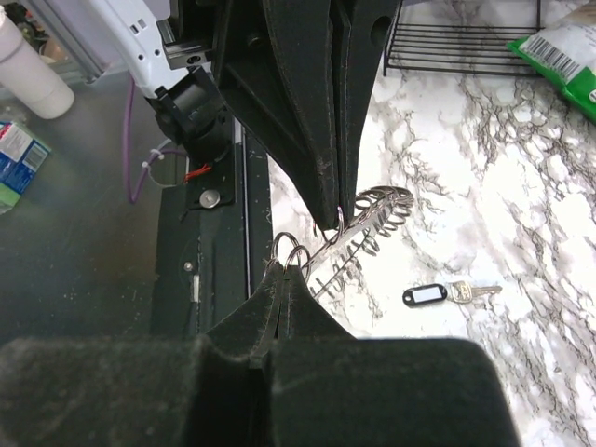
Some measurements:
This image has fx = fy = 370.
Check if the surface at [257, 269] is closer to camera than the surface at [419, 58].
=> yep
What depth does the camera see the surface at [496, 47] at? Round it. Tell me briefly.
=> Depth: 56 cm.
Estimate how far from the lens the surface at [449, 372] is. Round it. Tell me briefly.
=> The depth is 3 cm.
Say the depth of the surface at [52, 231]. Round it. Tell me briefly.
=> It's roughly 55 cm from the lens.
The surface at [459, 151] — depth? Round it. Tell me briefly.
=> 49 cm or so.
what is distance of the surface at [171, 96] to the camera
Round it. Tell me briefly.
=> The surface at [171, 96] sits about 42 cm away.
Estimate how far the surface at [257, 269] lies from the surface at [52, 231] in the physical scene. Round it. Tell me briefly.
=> approx 34 cm
